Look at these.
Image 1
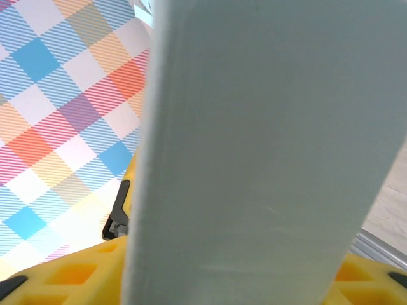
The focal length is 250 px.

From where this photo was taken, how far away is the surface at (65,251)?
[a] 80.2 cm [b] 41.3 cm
a
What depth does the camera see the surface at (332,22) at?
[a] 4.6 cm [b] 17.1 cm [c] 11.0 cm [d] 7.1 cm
a
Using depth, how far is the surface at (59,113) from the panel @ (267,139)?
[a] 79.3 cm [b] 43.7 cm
a
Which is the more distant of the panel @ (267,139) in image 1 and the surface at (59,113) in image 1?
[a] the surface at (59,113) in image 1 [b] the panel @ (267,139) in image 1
a
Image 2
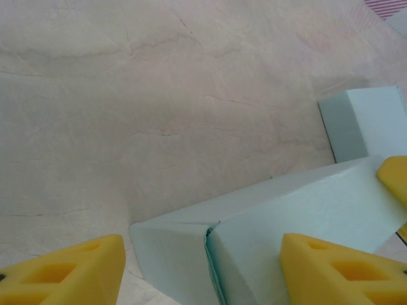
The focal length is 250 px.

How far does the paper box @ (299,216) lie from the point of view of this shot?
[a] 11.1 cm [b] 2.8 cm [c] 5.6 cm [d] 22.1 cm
a
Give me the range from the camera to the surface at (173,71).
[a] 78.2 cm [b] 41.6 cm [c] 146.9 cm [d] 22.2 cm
d
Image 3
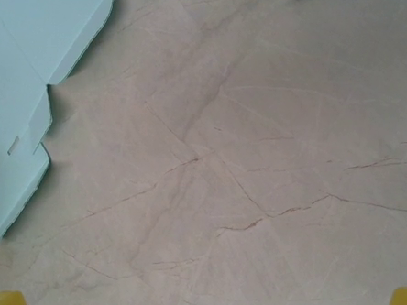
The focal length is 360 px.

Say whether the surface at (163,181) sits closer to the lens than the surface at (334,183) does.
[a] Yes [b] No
b
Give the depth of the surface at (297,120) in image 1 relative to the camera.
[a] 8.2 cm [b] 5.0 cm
b
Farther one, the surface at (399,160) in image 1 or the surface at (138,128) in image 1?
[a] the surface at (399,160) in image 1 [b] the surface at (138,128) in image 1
b
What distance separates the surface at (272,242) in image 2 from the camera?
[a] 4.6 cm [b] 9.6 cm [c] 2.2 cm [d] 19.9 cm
b
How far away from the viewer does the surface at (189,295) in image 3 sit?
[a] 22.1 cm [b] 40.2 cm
a
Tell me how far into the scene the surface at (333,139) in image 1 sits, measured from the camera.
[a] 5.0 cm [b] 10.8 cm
a
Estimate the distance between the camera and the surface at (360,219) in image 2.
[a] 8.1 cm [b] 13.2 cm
b
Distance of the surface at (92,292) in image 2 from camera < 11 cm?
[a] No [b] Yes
b
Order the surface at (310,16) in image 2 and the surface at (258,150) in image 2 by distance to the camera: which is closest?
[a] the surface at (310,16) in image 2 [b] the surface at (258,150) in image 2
b
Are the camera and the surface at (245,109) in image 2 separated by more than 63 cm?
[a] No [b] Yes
a
